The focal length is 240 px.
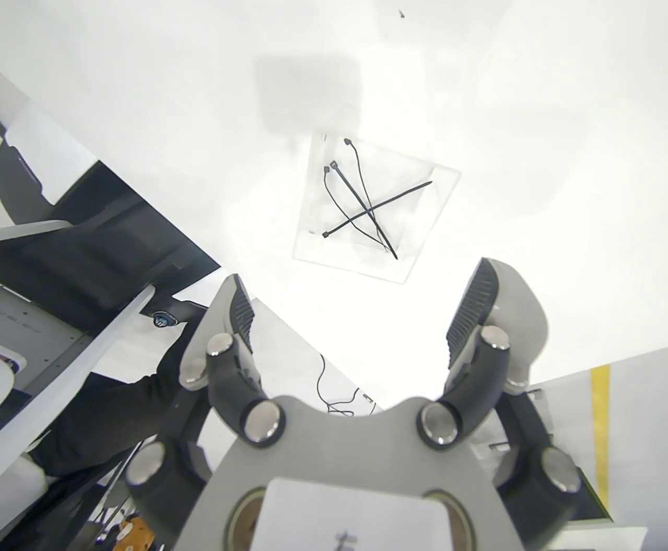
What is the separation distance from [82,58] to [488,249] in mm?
332

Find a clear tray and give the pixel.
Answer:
(424, 224)

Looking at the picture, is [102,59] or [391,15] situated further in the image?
[102,59]

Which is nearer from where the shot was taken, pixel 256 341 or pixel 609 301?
pixel 609 301

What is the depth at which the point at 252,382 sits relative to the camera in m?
0.079

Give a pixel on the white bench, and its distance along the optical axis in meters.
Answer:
(157, 78), 0.155 meters

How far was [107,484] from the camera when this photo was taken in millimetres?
979

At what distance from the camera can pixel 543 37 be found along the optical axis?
0.117 meters

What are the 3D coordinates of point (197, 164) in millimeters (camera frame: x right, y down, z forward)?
(-105, -88, 185)

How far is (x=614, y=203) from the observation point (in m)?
0.167

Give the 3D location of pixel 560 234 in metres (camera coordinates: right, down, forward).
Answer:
(0.203, -0.037, 0.188)

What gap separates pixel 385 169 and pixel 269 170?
0.091 m

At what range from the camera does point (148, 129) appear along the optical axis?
0.570ft

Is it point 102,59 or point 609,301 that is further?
point 609,301

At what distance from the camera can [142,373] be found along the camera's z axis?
5.318 feet

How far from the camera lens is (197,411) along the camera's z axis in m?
0.085

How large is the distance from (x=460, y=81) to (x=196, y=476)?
8.88 inches

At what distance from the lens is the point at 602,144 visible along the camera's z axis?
0.144 metres

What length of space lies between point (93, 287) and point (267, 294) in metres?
0.492
